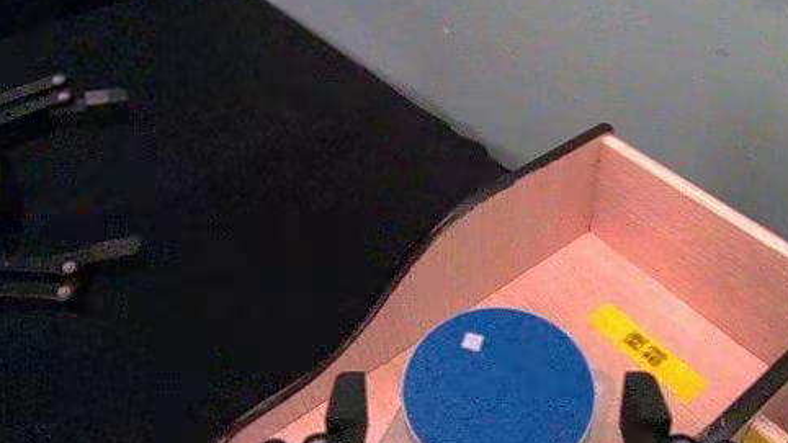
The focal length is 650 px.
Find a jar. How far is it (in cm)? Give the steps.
Location: (496, 393)
Edge pixels: (399, 410), (592, 435)
Size in pixels = sqrt((592 - 399)^2 + (435 - 410)^2) = 195 px
True size ≈ 5.0 cm
Depth = focal length * true size / size in pixels = 650 * 5.0 / 195 = 16.7 cm
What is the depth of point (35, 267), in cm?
24.7
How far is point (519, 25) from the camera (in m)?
0.392
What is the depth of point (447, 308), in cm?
25.6
